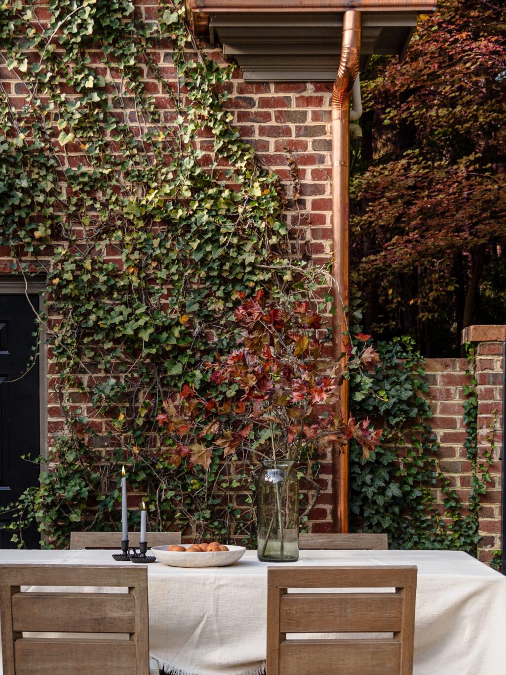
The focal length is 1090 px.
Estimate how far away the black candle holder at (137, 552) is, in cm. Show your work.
Edge pixels: (113, 554), (155, 559)
Physical size ~ 17.8 cm
Size in pixels = sqrt((155 - 113)**2 + (559 - 554)**2) = 42 px
Distance = focal length * physical size / size in pixels = 1090 * 17.8 / 42 = 462.0 cm
